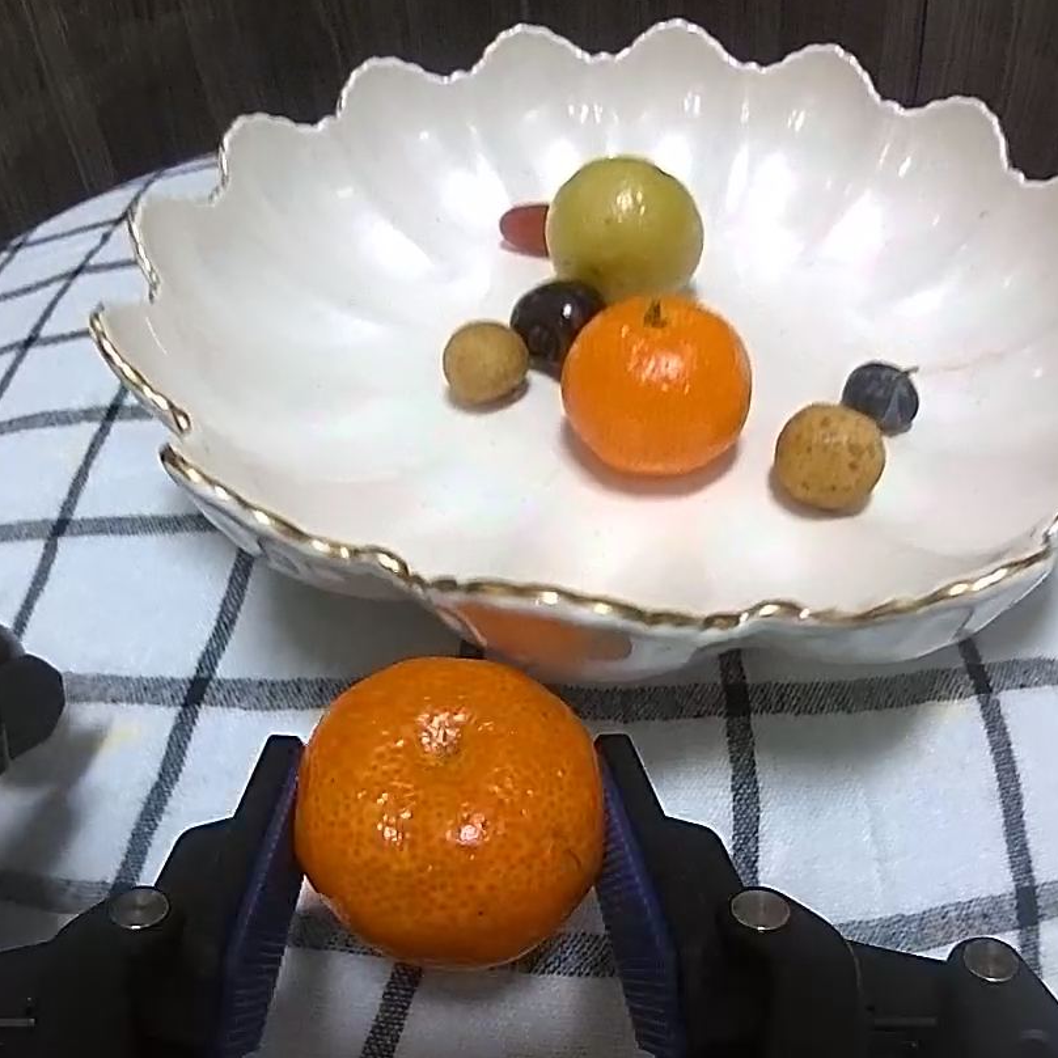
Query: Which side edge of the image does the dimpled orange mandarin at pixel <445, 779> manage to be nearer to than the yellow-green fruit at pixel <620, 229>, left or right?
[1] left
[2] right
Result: [1] left
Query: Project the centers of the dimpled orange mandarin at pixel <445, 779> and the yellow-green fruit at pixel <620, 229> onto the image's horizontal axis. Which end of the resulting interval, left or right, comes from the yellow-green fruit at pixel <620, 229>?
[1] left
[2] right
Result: [2] right
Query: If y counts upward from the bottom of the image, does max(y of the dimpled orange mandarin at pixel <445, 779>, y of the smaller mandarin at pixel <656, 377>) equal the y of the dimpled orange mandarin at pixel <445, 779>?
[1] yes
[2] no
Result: [2] no
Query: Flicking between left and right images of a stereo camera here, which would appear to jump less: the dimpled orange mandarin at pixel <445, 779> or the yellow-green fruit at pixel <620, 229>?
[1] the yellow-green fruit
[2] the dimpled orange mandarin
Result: [1] the yellow-green fruit
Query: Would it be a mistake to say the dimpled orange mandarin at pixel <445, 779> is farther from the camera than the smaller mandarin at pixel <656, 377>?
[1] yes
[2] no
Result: [1] yes
